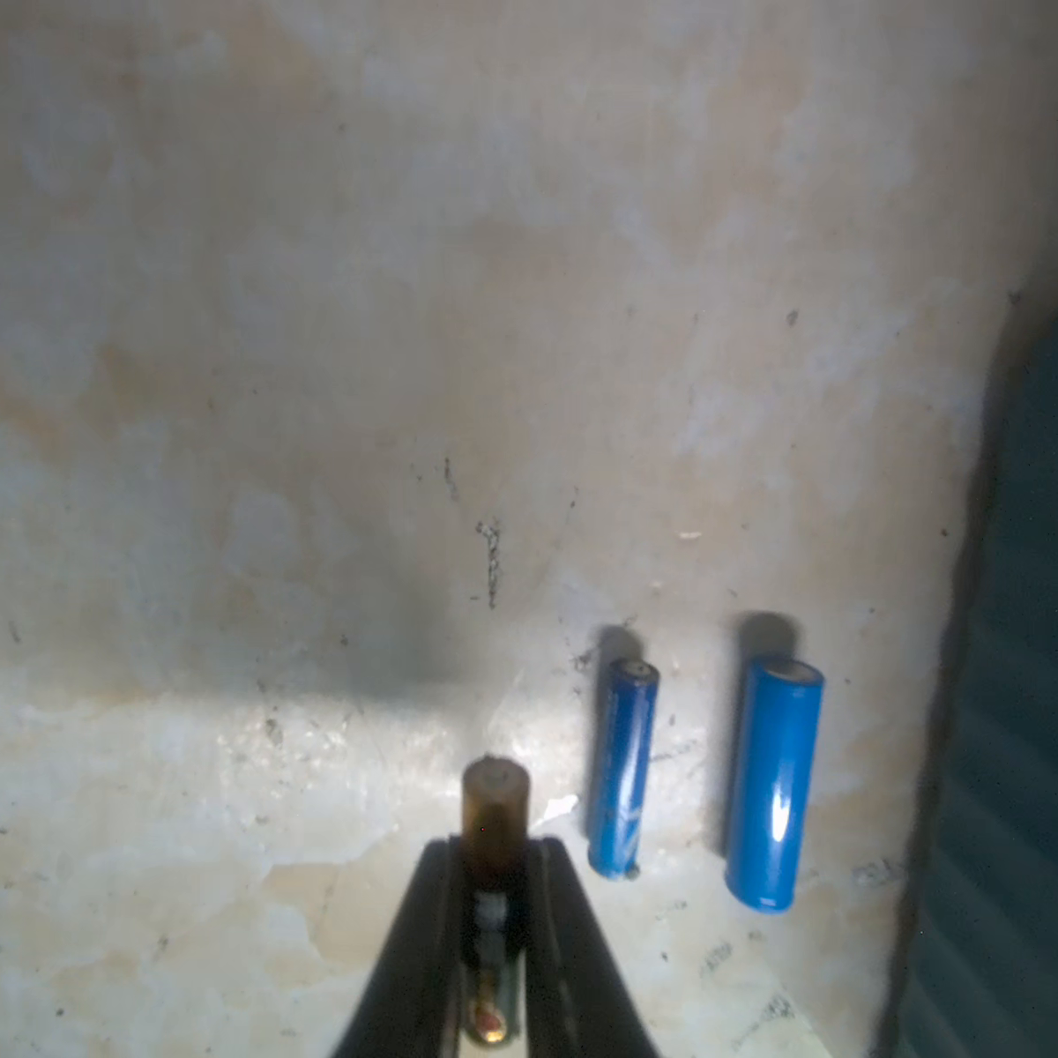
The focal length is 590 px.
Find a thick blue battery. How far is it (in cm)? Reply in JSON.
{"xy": [786, 685], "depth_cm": 11.4}
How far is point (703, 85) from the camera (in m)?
0.104
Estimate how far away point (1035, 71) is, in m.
0.107
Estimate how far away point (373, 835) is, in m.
0.126
